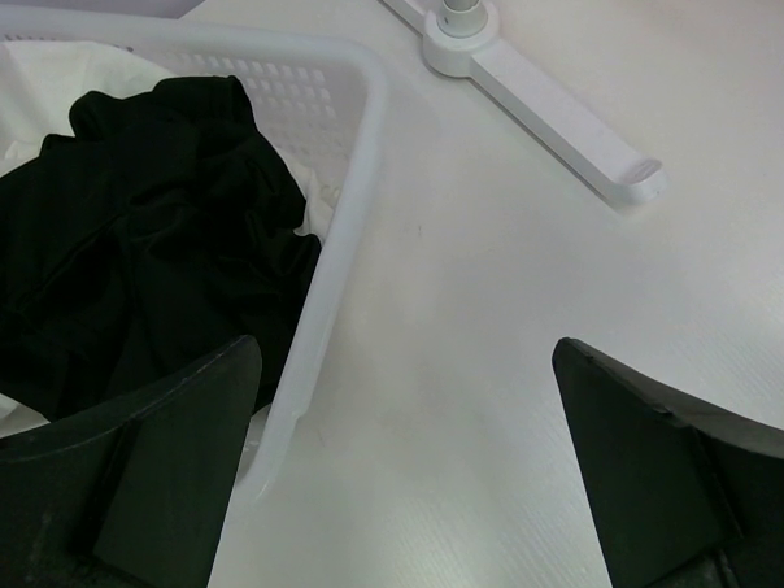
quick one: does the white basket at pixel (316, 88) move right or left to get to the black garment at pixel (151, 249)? Left
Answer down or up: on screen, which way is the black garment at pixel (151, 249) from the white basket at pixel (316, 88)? Down
